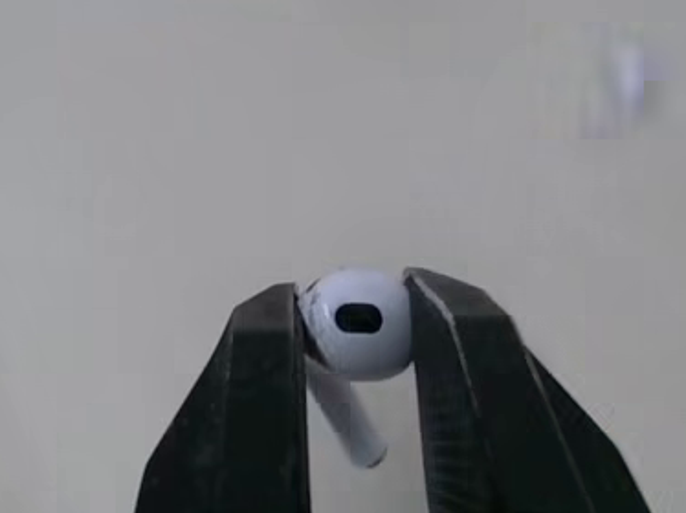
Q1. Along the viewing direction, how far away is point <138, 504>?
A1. Approximately 6.4 cm.

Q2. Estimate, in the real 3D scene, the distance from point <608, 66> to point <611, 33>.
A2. Estimated: 1.2 cm.

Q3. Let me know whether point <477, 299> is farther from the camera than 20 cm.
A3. No

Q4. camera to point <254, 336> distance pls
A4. That's 7.8 cm.

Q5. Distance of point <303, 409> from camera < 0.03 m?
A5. No

